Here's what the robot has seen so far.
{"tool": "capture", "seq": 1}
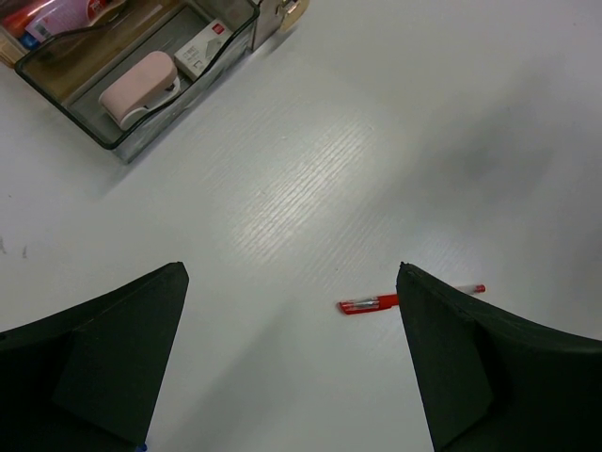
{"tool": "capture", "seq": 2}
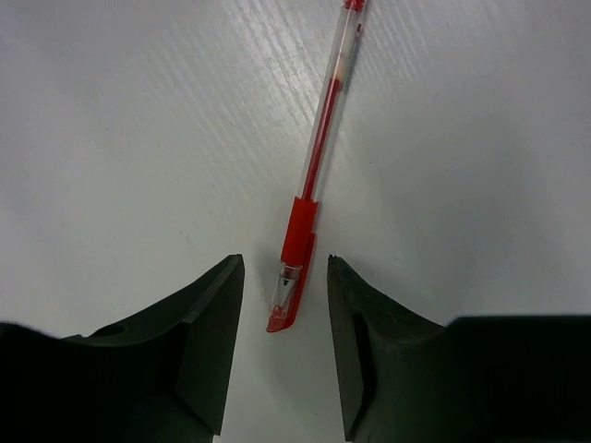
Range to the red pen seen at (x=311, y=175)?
Approximately 155 millimeters.
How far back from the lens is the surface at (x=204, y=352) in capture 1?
Roughly 303 millimeters.
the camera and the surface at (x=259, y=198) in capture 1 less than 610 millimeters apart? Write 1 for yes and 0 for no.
1
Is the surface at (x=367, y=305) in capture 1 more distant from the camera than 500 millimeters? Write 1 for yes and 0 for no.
0
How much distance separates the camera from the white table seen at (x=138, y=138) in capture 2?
The camera is 168 millimeters from the white table seen at (x=138, y=138) in capture 2.
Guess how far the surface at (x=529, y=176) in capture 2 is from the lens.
Close to 141 millimeters.
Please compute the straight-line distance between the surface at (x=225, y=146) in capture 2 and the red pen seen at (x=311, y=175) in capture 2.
It's about 41 millimeters.
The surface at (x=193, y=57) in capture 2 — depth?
Maybe 155 millimeters.
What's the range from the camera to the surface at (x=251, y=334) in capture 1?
Estimated at 313 millimeters.
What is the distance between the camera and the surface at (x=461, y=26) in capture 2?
Looks like 134 millimeters.
